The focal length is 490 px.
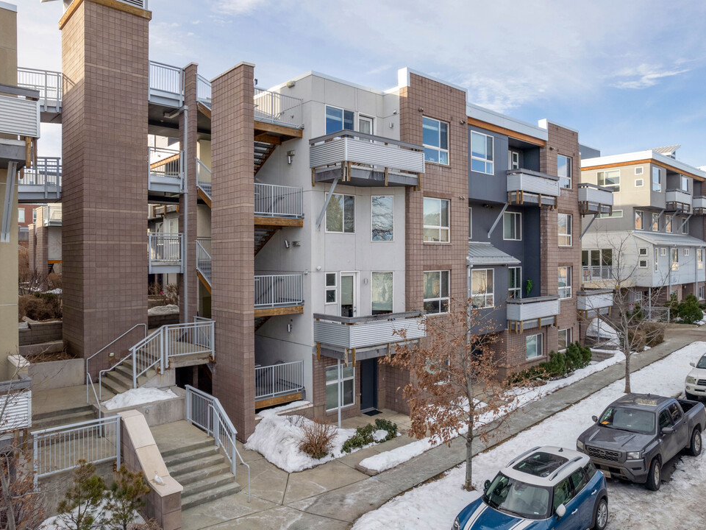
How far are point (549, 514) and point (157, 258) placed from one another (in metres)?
16.0

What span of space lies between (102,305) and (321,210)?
8441mm

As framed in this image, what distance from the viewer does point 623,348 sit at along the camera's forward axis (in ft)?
75.3

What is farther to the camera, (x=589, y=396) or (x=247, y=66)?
(x=589, y=396)

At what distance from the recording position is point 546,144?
25680 millimetres

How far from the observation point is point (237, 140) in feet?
52.6

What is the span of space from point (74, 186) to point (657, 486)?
1994 centimetres

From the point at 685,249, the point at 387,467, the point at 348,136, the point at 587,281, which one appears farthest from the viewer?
the point at 685,249

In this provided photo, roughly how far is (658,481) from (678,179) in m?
37.4

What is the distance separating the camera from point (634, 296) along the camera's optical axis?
120ft

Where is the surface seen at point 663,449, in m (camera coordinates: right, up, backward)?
(7.63, -4.53, -12.25)

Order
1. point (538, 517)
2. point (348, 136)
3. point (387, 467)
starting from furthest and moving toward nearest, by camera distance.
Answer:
point (348, 136) > point (387, 467) > point (538, 517)

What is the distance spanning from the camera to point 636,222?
38.0 meters

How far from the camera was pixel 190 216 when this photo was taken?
1940 centimetres

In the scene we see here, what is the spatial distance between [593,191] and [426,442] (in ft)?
64.9

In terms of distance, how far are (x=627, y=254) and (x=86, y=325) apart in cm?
3574

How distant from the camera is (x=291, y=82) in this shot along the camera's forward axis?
1808 centimetres

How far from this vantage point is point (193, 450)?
1302 centimetres

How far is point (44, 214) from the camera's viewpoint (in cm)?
3215

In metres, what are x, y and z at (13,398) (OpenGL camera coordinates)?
(-7.10, -2.79, -10.13)

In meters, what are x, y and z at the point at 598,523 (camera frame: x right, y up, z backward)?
(4.97, -5.22, -10.07)

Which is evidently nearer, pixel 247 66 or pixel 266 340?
pixel 247 66
